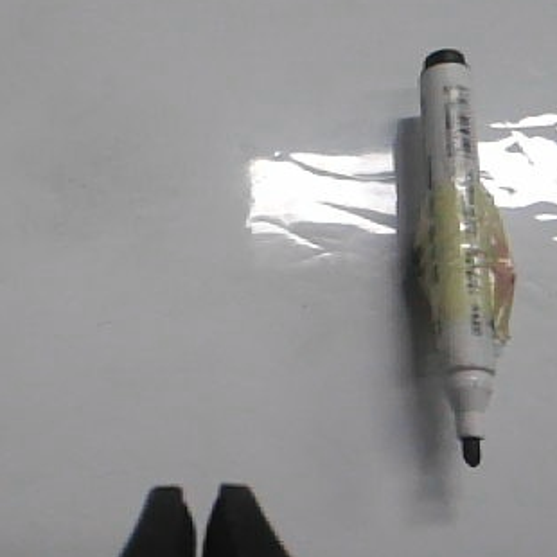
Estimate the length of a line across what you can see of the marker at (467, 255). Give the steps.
Actual size ≈ 2.6 cm
Opposite edges: (421, 266), (506, 247)
Size in pixels = √((506 - 421)² + (266 - 247)²) = 87 px
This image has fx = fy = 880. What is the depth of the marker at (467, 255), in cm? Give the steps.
Distance = focal length × actual size / size in pixels = 880 × 2.6 / 87 = 26.3 cm
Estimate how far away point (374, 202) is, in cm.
29.0
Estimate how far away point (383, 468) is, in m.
0.261
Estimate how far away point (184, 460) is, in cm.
26.2
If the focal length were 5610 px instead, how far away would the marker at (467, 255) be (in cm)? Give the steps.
Distance = focal length × actual size / size in pixels = 5610 × 2.6 / 87 = 167.7 cm
